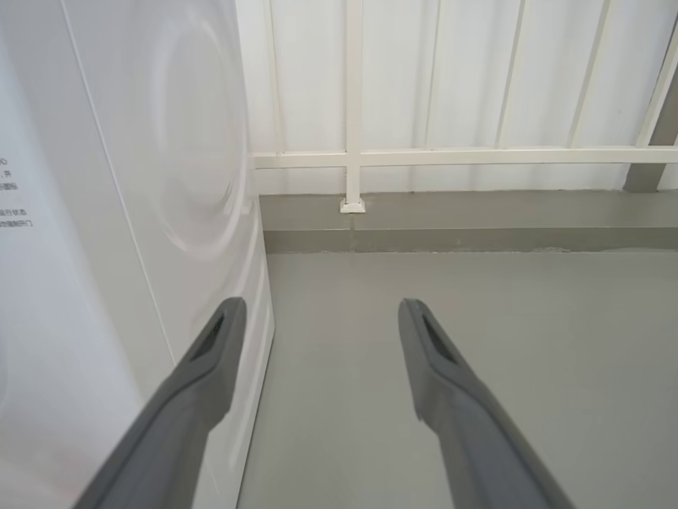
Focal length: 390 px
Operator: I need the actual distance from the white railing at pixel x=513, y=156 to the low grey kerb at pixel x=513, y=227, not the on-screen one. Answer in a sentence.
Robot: distance from the white railing at pixel x=513, y=156 to the low grey kerb at pixel x=513, y=227 is roughly 17.6 centimeters
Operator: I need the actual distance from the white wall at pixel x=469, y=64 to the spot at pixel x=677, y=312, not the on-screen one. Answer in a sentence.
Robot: distance from the white wall at pixel x=469, y=64 to the spot at pixel x=677, y=312 is roughly 68.4 centimeters
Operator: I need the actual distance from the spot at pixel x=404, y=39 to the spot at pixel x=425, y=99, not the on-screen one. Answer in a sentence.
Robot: distance from the spot at pixel x=404, y=39 to the spot at pixel x=425, y=99 is roughly 14.9 centimeters
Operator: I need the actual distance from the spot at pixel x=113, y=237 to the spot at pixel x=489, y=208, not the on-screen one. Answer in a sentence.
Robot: distance from the spot at pixel x=113, y=237 to the spot at pixel x=489, y=208 is roughly 99.4 centimeters
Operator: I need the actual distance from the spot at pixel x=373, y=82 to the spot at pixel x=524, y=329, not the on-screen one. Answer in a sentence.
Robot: distance from the spot at pixel x=373, y=82 to the spot at pixel x=524, y=329 is roughly 65.7 centimeters
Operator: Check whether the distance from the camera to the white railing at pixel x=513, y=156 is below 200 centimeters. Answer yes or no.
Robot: Yes.
